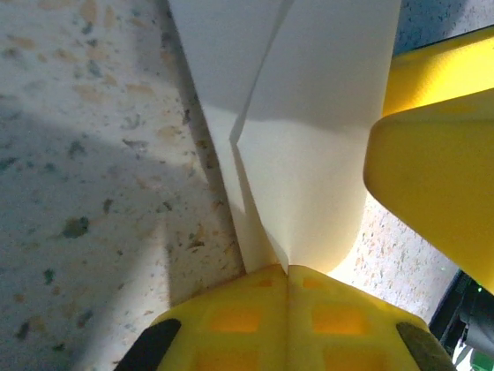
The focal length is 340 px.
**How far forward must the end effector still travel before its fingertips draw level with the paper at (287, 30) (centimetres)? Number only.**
1.2

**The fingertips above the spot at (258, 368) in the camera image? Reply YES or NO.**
YES.

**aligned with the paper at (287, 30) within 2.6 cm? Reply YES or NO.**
NO.

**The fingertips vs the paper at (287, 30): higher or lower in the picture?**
Lower.

